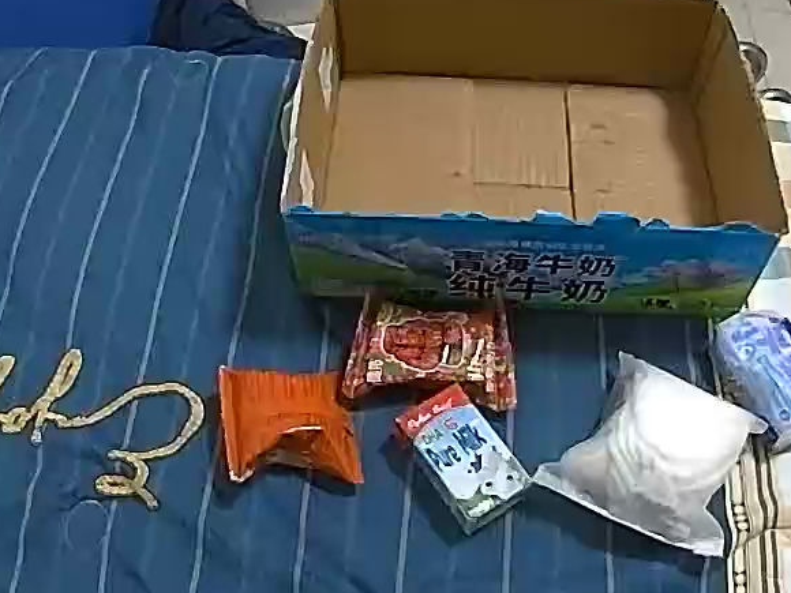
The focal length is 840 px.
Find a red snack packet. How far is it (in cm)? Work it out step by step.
Position in the image: (430, 348)
Edges: (350, 348), (514, 362)
Apparent size = sqrt((514 - 350)^2 + (362 - 348)^2) = 165 px
Real size: about 11.0 cm
Depth = focal length * real size / apparent size = 840 * 11.0 / 165 = 56.0 cm
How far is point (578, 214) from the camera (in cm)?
63.2
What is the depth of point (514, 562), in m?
0.510
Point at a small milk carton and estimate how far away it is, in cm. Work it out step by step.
Position in the image: (464, 461)
Edges: (421, 402), (502, 510)
Apparent size = sqrt((502 - 421)^2 + (510 - 402)^2) = 135 px
Real size: about 8.6 cm
Depth = focal length * real size / apparent size = 840 * 8.6 / 135 = 53.5 cm
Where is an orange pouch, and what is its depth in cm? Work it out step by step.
Position in the image: (287, 427)
Edges: (218, 424), (350, 426)
Apparent size = sqrt((350 - 218)^2 + (426 - 424)^2) = 132 px
Real size: about 8.5 cm
Depth = focal length * real size / apparent size = 840 * 8.5 / 132 = 54.1 cm
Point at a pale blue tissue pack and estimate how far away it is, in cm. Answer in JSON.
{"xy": [773, 375], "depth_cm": 52.8}
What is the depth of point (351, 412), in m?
0.560
